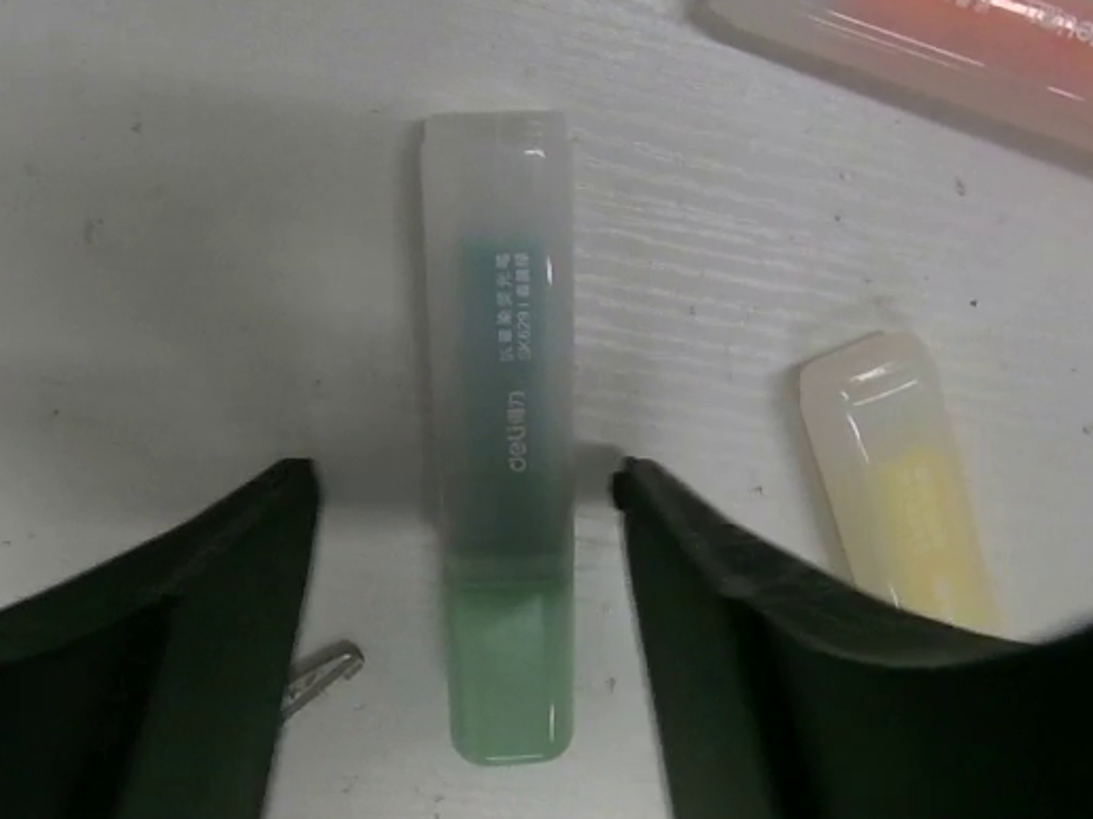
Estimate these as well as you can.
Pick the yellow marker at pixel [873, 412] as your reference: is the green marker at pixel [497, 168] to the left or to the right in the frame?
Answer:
left
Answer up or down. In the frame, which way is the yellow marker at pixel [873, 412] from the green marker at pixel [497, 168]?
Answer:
down
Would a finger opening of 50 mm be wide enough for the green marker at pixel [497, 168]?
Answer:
yes
